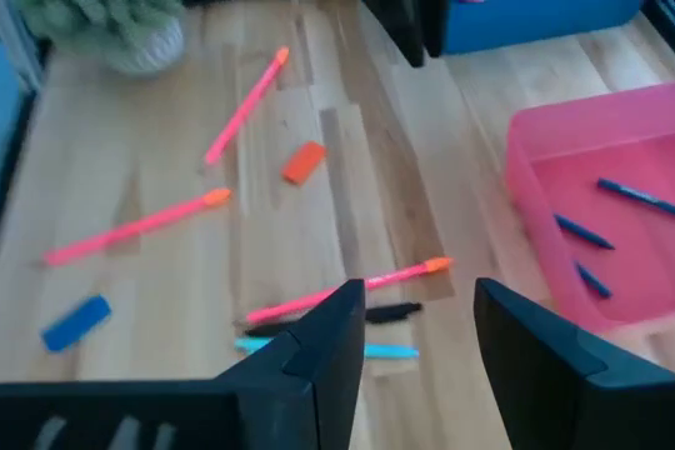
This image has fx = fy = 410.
Q1. If you convert top-origin pixel y to y-up coordinates using y' = height - y, which has the smaller y', the black pen seen at <608, 185> or the teal pen seen at <376, 350>?
A1. The teal pen.

Q2. With pixel x growing to the right, is the black pen seen at <608, 185>'s x-coordinate larger or smaller than the gripper's in the camera image?
A2. Larger.

Q3. Taking image rows numbered from the bottom, is the row of the pink pen seen at <63, 255> minus the row of the teal pen seen at <376, 350> negative or positive?
A3. Positive.

Q4. If you spun the picture half a turn, which of the pink pen seen at <63, 255> or the black pen seen at <608, 185> would sit higher in the frame?
A4. The pink pen.

Q5. Seen from the camera, does reaching the pink pen seen at <63, 255> from its left put the hand between the teal pen seen at <376, 350> and the pink pen seen at <63, 255>?
A5. No.

